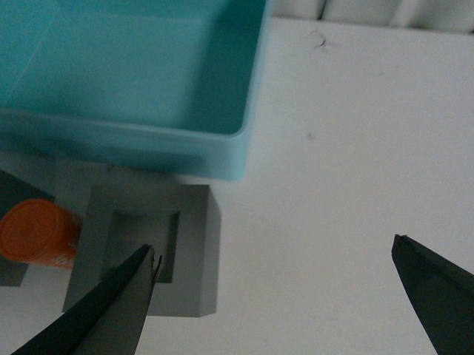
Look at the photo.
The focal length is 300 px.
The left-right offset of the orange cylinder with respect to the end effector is 5.9 inches left.
